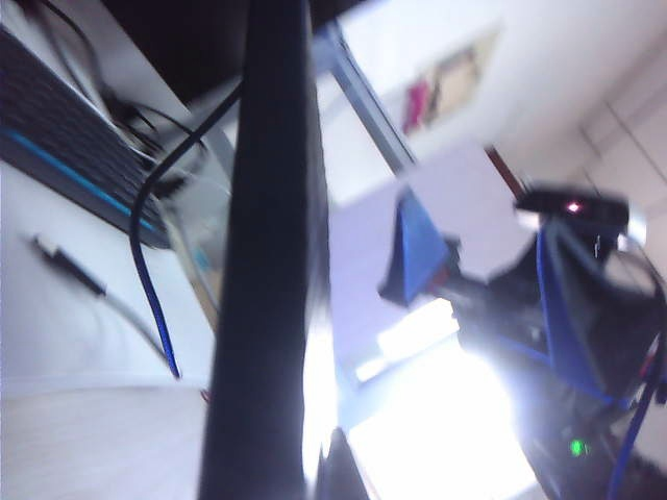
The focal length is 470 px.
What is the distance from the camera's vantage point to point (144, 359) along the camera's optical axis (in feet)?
1.148

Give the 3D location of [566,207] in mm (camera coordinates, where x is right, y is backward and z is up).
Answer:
(140, -297, 27)

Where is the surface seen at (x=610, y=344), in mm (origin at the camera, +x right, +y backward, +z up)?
(125, -222, -43)

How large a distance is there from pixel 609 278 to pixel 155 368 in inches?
12.15

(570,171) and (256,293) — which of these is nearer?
(256,293)

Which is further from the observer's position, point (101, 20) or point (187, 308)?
point (101, 20)

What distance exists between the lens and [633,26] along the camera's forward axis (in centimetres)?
174.9

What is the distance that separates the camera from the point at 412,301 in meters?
0.287

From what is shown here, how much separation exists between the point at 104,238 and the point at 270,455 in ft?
1.266

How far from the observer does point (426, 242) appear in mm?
275

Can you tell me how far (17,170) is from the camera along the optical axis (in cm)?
31.8

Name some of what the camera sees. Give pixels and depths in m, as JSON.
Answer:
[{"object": "drive", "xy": [79, 272], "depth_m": 0.315}]

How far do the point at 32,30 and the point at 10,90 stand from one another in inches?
9.28

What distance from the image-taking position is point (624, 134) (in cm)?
261.3

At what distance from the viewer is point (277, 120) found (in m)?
0.081

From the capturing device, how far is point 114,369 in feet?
0.996

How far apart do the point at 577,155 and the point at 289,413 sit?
10.496ft

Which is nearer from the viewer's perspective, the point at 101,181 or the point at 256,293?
the point at 256,293
